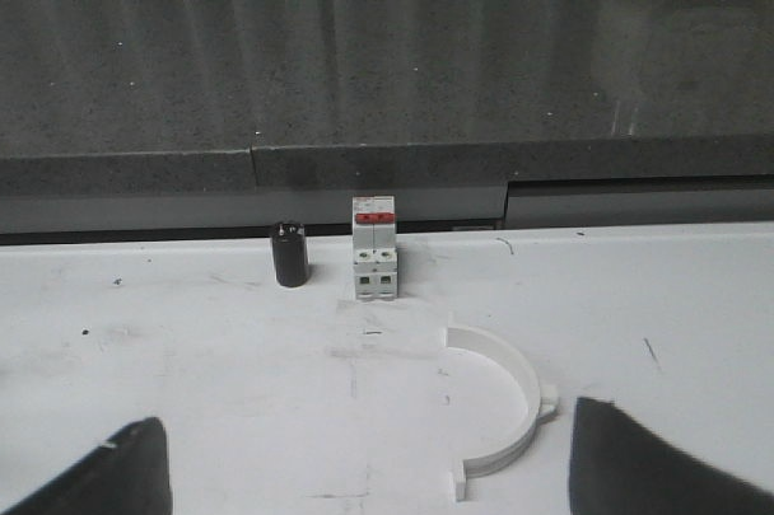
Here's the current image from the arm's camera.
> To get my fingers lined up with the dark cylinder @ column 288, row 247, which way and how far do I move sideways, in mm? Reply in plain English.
For the fingers to line up with the dark cylinder @ column 288, row 247, the hand should shift 67 mm left.
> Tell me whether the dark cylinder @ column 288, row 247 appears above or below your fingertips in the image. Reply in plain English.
The dark cylinder @ column 288, row 247 appears above the fingertips in the image.
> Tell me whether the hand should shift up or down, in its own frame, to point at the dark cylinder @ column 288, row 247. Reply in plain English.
In the gripper frame, the vertical direction toward the dark cylinder @ column 288, row 247 is down.
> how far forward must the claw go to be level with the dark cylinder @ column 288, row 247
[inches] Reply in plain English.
The axial distance from the jaws to the dark cylinder @ column 288, row 247 is 15.6 in.
